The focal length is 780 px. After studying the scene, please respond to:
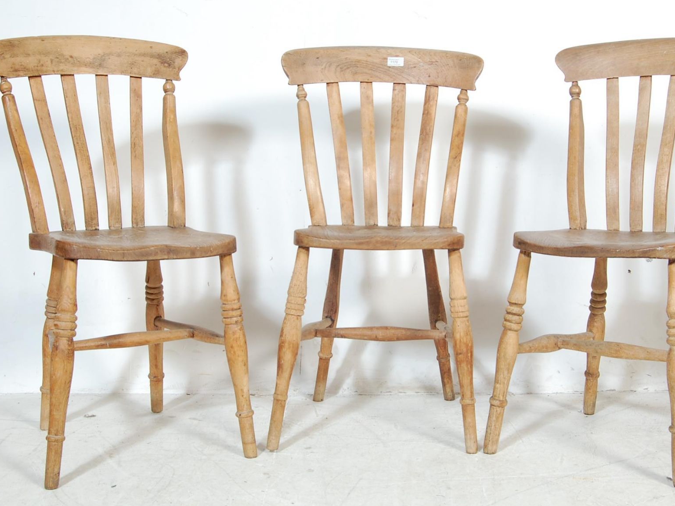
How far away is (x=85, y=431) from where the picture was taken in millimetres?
2164

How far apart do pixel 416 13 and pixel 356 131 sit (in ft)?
1.36

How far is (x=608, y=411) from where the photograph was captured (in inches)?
91.0

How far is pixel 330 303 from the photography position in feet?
7.57

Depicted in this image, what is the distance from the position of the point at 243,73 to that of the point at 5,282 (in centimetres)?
102

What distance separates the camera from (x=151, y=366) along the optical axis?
2348 millimetres

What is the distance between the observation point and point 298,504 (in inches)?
66.5

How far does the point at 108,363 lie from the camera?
2563 mm

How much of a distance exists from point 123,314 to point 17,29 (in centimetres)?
95

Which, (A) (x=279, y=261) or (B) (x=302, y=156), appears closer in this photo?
(B) (x=302, y=156)

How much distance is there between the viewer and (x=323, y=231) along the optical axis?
199cm

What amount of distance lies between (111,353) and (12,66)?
0.97 m

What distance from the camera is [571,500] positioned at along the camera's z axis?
1686mm

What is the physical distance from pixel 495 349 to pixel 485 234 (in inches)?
14.9

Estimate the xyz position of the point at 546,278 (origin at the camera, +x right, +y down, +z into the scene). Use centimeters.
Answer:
(69, 8, 254)

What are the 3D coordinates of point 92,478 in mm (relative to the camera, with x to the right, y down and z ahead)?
(-572, 527, 1838)

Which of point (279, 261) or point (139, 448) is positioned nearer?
point (139, 448)

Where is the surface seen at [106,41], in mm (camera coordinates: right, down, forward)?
(-614, -563, 2101)

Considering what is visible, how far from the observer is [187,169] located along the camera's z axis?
2519mm

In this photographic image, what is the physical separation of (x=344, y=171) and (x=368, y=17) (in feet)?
1.92
